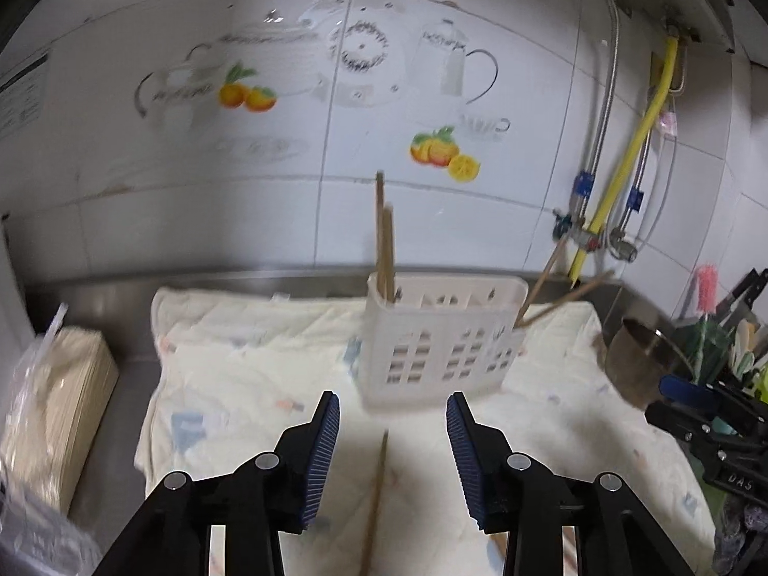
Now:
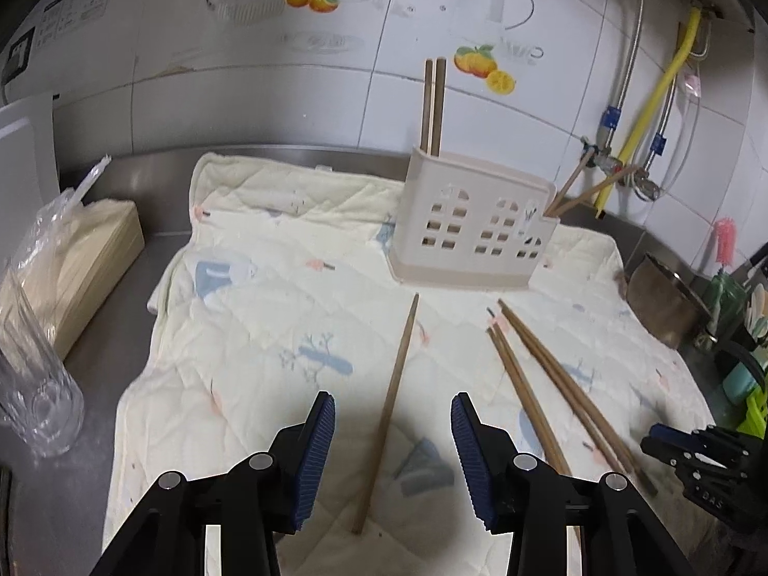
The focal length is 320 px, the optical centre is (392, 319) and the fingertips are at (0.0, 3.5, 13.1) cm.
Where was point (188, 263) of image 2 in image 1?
[163, 414]
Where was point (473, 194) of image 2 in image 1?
[435, 332]
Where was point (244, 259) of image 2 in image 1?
[215, 405]
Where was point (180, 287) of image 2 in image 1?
[160, 445]
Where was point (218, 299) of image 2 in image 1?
[197, 455]
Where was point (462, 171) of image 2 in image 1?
[420, 315]
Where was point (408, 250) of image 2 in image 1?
[374, 389]
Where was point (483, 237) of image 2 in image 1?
[450, 365]
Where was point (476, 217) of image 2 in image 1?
[441, 350]
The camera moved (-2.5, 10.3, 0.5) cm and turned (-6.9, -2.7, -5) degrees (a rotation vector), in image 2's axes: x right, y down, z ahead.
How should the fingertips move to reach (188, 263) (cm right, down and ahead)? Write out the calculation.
Same point in image 1: (163, 414)
Lens distortion: too large to triangulate
Estimated depth ≈ 27.2 cm
Right of the camera ≈ -20.7 cm
Down from the camera ≈ -5.7 cm
From the fingertips = (right, down, depth) − fingertips = (-20.7, -5.7, 27.2) − (0.0, 3.5, 13.1) = (-20.7, -9.2, 14.1) cm
Between the fingers? no
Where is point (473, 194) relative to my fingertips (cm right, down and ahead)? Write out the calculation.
Same point in image 1: (435, 332)
Lens distortion: too large to triangulate
Estimated depth ≈ 28.9 cm
Right of the camera ≈ 7.9 cm
Down from the camera ≈ -12.3 cm
From the fingertips = (right, down, depth) − fingertips = (7.9, -12.3, 28.9) − (0.0, 3.5, 13.1) = (7.9, -15.8, 15.8) cm
Between the fingers? no
